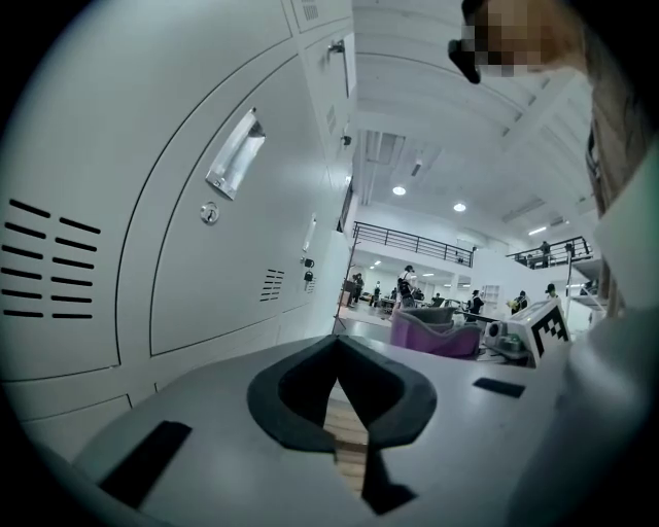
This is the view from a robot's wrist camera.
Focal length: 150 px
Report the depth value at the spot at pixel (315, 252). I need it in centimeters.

51.3

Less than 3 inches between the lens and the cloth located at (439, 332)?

no

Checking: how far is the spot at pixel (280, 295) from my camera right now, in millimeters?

328

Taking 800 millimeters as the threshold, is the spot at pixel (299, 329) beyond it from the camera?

no

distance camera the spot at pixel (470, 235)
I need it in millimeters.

5301

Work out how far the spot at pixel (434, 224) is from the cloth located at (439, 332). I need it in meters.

7.080

